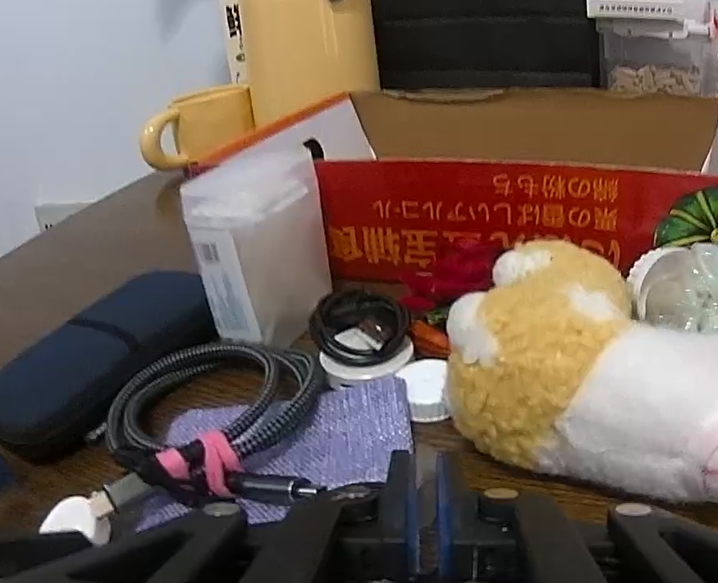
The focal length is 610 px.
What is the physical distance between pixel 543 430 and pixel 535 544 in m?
0.101

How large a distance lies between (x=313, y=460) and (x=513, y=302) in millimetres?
89

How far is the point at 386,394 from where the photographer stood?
22.7cm

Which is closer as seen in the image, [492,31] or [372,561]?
[372,561]

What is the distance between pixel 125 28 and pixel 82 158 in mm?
312

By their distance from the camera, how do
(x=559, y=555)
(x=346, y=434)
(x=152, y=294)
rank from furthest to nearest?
1. (x=152, y=294)
2. (x=346, y=434)
3. (x=559, y=555)

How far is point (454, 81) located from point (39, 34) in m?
0.936

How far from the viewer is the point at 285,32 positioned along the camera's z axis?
56.8cm

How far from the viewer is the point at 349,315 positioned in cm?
27.2

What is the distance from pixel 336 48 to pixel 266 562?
57.5 centimetres

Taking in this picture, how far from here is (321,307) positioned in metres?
0.277

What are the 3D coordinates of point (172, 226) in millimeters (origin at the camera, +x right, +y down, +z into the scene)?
(-154, -54, 485)

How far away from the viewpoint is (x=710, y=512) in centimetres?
16.3

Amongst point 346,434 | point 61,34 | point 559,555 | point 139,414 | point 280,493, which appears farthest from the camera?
point 61,34

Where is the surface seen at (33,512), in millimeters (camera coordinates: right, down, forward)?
(-133, 86, 208)

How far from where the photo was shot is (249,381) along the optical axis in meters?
0.269

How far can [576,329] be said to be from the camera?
173mm

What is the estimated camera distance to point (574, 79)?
59.6 centimetres

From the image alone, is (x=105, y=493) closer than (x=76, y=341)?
Yes

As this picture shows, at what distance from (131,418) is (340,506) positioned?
162mm

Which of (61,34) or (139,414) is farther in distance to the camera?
(61,34)

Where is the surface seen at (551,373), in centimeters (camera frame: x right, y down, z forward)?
(5.5, 2.4, 16.9)

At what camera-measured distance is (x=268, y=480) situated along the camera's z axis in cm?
19.4
